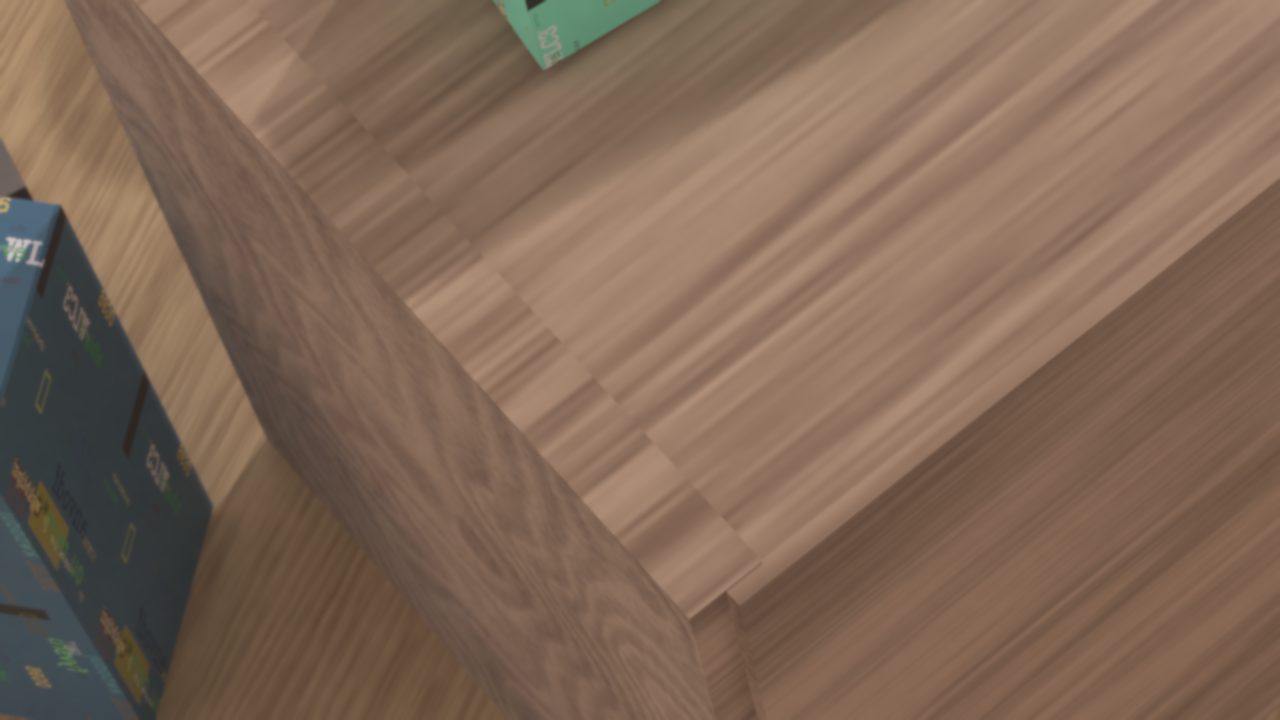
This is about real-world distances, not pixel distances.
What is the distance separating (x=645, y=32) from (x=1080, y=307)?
9.5 cm

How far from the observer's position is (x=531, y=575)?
790 mm

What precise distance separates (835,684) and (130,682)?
0.258 m

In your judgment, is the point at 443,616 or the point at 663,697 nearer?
the point at 663,697

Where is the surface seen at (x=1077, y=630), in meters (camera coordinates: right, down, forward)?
(0.086, 0.053, 0.804)

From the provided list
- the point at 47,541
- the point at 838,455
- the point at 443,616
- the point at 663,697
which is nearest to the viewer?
the point at 838,455

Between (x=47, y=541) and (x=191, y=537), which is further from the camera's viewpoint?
(x=191, y=537)

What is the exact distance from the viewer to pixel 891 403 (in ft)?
2.274

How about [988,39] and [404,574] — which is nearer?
[988,39]

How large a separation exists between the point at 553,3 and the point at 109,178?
34.4 cm

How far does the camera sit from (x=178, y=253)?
40.31 inches

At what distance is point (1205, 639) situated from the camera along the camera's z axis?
86.4cm

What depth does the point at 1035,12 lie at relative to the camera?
723 mm

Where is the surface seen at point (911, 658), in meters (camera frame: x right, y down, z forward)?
(0.050, 0.055, 0.753)

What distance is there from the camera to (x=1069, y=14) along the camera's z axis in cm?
72.2

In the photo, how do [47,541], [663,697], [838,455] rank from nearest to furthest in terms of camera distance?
[838,455] → [663,697] → [47,541]

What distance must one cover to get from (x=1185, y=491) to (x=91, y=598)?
25.8 cm

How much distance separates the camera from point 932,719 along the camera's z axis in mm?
785

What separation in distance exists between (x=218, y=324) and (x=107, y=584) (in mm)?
65

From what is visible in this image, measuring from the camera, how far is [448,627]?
94.2 centimetres

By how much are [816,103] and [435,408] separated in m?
0.095

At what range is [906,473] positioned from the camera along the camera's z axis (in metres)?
0.687

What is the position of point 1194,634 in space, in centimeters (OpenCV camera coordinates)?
(11.6, 5.7, 85.7)
